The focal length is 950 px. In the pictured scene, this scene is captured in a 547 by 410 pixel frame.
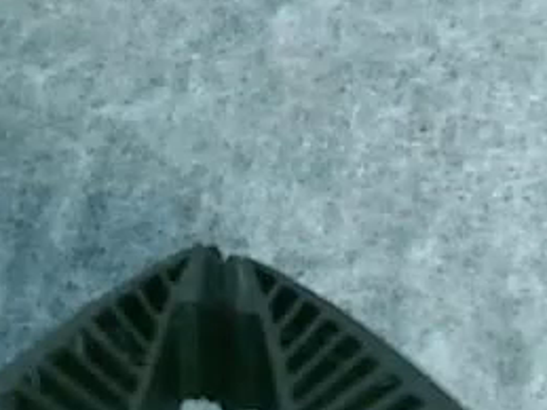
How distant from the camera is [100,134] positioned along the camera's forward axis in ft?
0.505

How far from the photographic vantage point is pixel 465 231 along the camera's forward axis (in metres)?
0.153

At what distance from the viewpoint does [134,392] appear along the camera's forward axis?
104 millimetres

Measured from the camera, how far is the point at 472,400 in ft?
0.489

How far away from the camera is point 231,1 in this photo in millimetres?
158

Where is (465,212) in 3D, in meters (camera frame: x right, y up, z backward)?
(0.031, -0.001, -0.153)

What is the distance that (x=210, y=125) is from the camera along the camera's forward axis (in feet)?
0.507

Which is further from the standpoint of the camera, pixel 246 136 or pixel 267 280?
pixel 246 136

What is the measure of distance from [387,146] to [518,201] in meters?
0.023

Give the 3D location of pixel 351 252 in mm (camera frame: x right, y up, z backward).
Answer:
(12, -7, -152)

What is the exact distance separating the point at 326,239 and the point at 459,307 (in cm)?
2.3

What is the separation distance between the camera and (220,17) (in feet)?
0.517

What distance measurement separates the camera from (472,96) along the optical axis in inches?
6.14

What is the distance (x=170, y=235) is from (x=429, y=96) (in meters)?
0.048

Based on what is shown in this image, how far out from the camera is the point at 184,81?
0.510ft

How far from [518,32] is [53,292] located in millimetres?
87

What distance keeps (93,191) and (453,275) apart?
5.8 centimetres

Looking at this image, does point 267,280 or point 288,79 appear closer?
point 267,280

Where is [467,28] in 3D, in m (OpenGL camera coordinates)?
(0.033, 0.030, -0.158)

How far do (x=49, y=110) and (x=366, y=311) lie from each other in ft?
0.197
